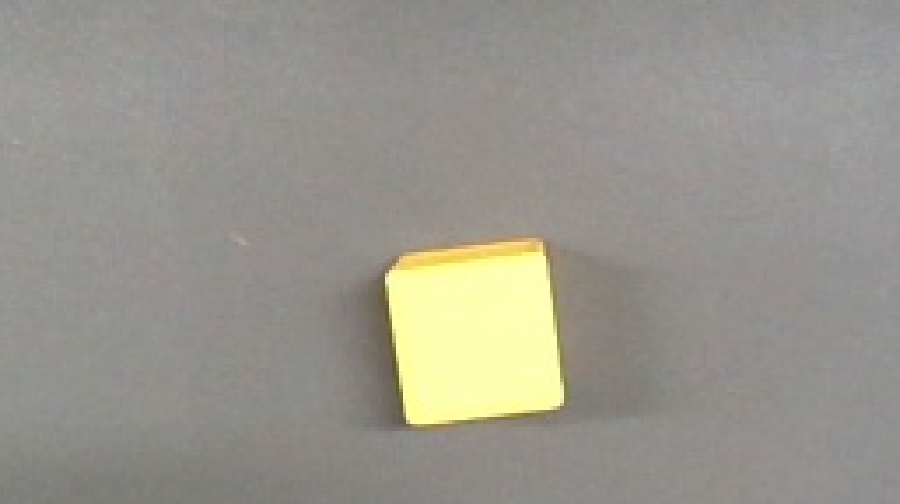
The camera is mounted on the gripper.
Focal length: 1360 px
How wide is the yellow block at 471,306 where the fingers would close on it? Maybe 5.1 cm.
what is distance of the yellow block at 471,306 to the camera 42.3 cm.
